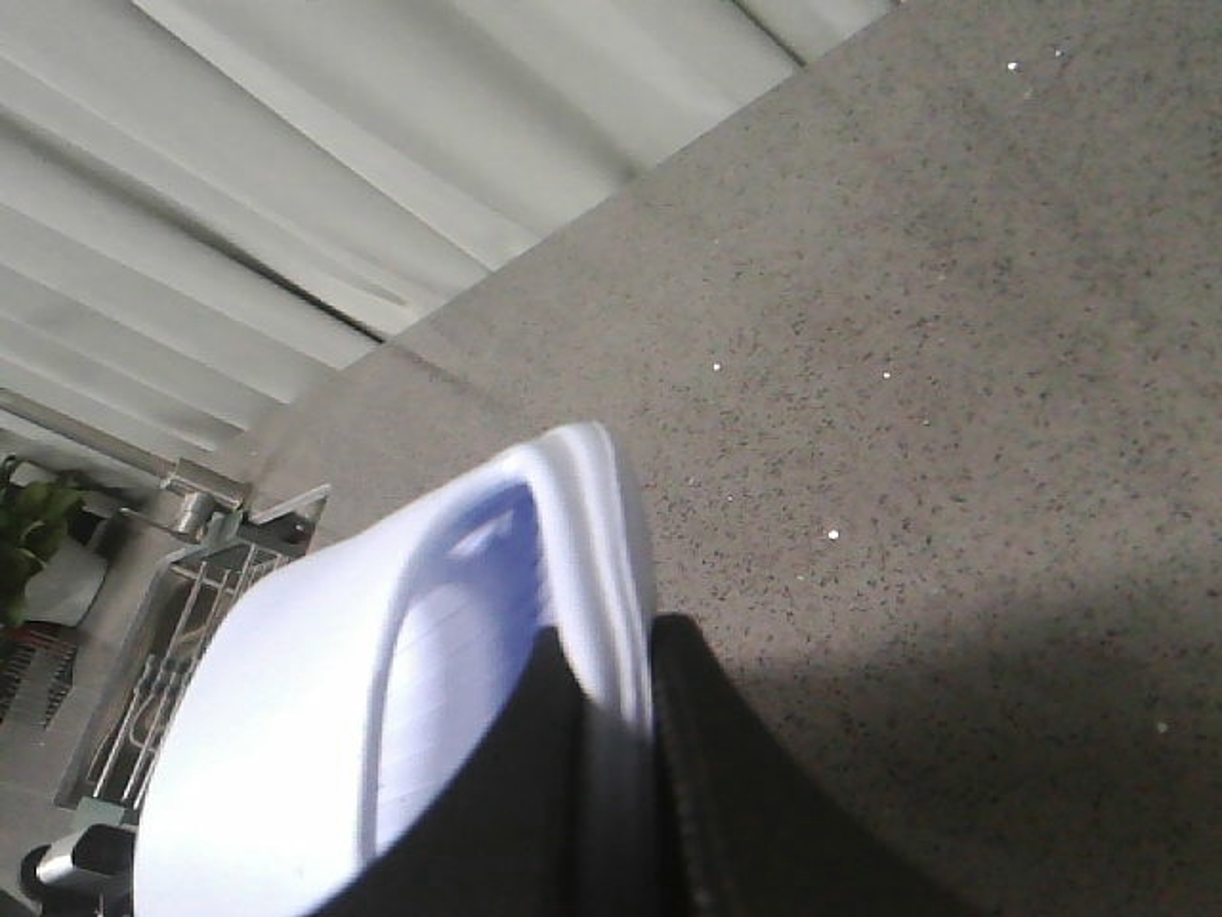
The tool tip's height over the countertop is 22.4 cm.
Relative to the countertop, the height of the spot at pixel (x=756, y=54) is 2.5 cm.
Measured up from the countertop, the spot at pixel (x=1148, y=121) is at 0.0 cm.
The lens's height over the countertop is 29.9 cm.
